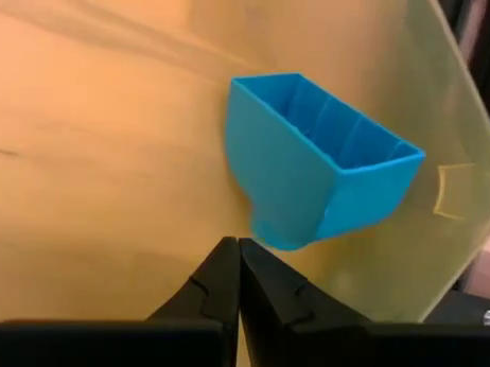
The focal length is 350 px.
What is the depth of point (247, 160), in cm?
13.2
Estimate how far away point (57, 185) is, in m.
0.127
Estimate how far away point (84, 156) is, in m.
0.129
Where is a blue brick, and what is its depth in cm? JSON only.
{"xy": [317, 159], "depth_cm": 9.8}
